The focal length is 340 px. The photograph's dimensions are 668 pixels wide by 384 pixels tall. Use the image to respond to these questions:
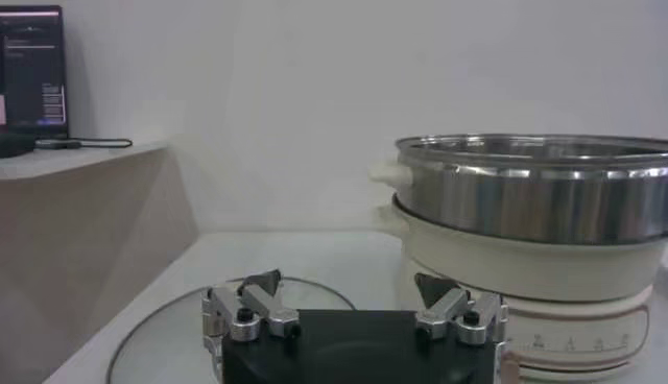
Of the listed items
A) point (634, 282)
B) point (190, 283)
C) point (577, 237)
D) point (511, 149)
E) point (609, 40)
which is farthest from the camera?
point (609, 40)

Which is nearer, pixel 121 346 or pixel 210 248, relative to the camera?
pixel 121 346

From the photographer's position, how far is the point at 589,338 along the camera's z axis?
1.038 feet

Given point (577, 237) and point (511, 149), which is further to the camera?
point (511, 149)

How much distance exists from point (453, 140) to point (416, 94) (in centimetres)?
19.9

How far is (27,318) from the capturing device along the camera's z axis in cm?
84.4

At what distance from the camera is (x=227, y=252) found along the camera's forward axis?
0.664 meters

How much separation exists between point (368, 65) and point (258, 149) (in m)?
0.281

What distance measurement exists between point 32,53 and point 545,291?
3.009 ft

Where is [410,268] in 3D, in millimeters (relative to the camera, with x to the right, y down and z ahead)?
(88, 88, 401)

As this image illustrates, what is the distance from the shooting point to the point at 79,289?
816 millimetres

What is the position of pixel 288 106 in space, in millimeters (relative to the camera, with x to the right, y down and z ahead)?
(-95, -175, 696)

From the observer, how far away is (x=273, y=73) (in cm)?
68.3

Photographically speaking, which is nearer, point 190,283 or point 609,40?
point 190,283

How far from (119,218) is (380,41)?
2.228 feet

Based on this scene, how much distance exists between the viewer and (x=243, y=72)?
68.4cm

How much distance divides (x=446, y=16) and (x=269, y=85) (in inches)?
14.38

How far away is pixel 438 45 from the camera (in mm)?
662

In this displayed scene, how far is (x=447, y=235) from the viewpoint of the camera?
1.125 feet

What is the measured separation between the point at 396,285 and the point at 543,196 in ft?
0.941

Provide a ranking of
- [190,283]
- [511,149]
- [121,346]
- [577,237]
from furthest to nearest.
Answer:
1. [190,283]
2. [511,149]
3. [121,346]
4. [577,237]

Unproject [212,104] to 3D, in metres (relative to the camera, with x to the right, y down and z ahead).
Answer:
(-0.252, -0.181, 0.701)

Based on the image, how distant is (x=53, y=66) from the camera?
65.6 centimetres
